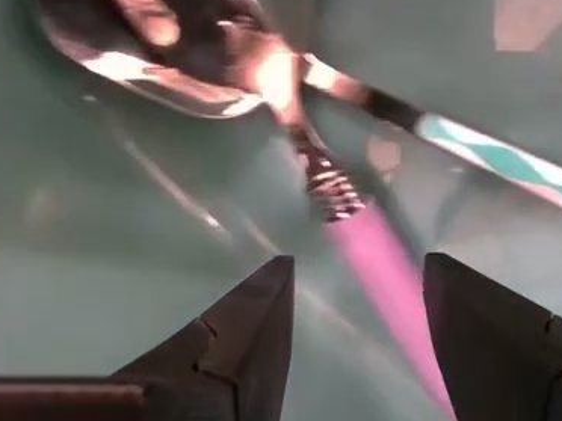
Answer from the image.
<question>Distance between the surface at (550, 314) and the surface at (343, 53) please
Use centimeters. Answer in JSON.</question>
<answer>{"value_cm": 6.0}</answer>
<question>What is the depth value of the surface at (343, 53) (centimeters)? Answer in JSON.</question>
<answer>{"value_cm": 9.6}</answer>
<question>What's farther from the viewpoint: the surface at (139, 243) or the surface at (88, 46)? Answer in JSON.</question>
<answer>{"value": "surface at (139, 243)"}</answer>
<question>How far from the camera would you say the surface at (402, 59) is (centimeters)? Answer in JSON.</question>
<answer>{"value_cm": 9.3}</answer>
